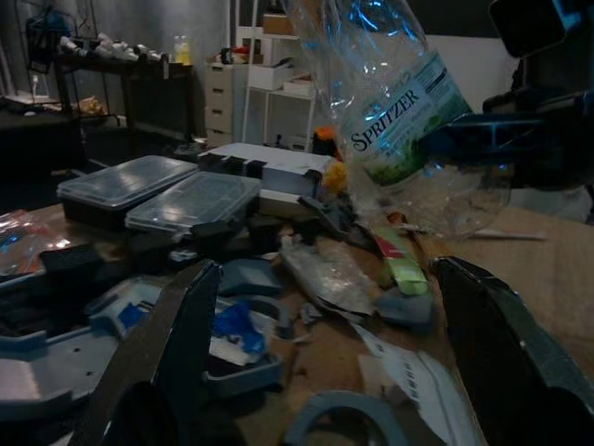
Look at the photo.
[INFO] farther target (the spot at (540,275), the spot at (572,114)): spot at (540,275)
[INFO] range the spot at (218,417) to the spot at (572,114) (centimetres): 25
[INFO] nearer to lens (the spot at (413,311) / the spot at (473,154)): spot at (473,154)
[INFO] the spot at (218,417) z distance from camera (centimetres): 20
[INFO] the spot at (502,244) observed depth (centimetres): 46
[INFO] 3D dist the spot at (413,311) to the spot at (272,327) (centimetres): 12
